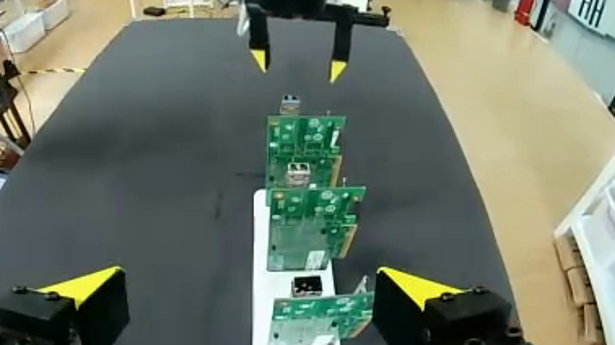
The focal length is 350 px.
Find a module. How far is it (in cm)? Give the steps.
Position in the image: (311, 220)
Opposite edges: (269, 229), (355, 229)
Size in pixels = 355 - 269 = 86 px
Physical size ≈ 6.7 cm
Depth = focal length · physical size / size in pixels = 350 · 6.7 / 86 = 27.3 cm
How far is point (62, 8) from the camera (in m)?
2.77
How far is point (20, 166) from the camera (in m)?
0.43
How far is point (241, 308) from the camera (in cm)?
30.4
